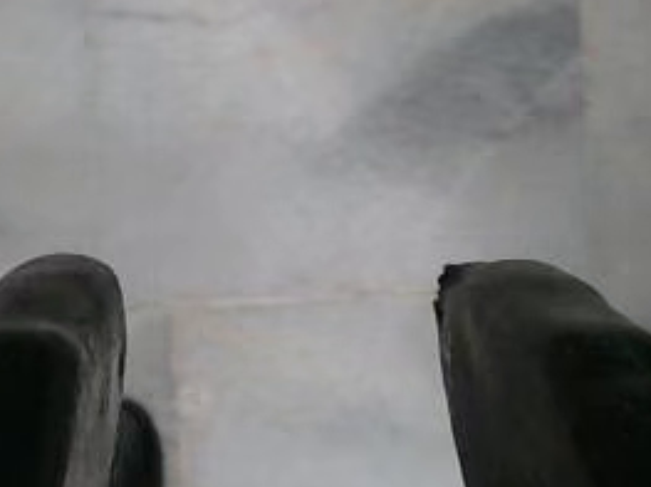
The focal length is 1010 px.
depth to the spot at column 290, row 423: 64 cm
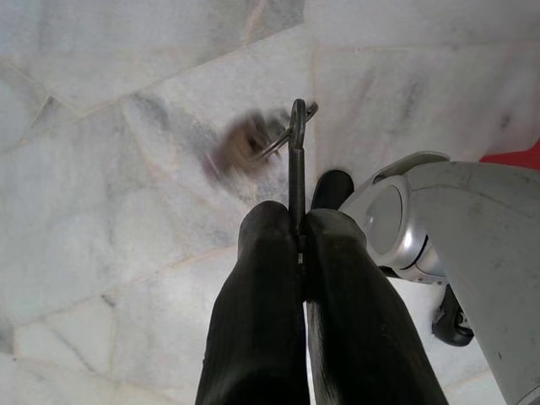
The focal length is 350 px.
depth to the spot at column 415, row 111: 59 cm
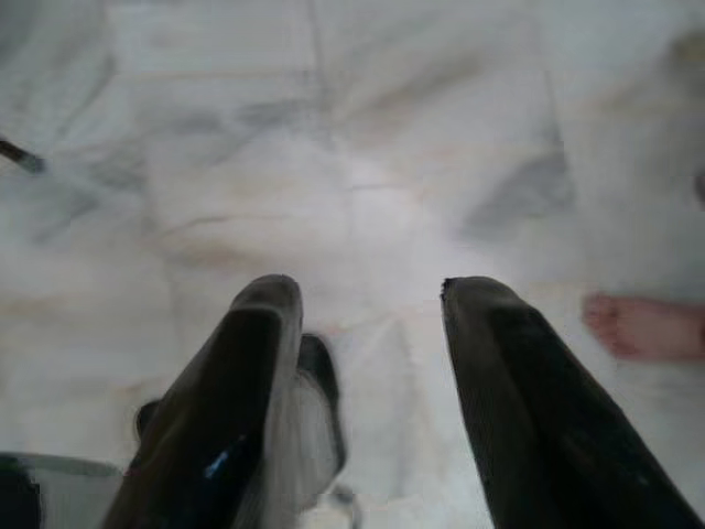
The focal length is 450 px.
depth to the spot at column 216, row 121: 66 cm
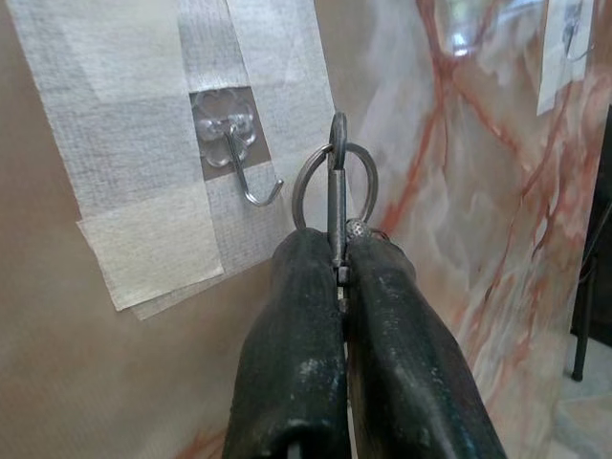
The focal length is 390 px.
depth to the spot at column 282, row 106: 13 cm
